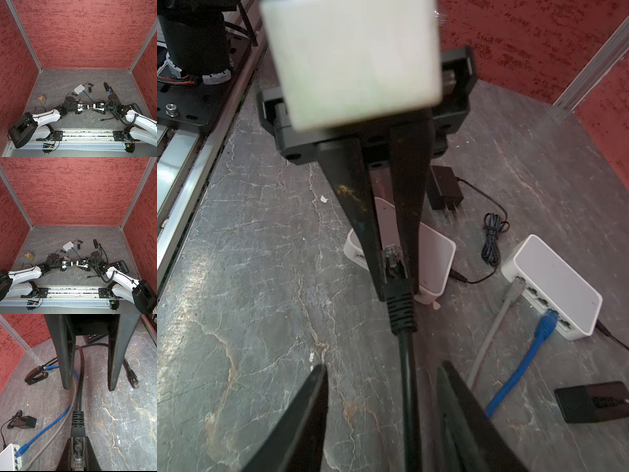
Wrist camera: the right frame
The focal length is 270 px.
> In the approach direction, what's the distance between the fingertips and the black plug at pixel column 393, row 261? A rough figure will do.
It's 5 centimeters.
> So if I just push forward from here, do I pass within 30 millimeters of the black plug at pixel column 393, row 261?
Yep.
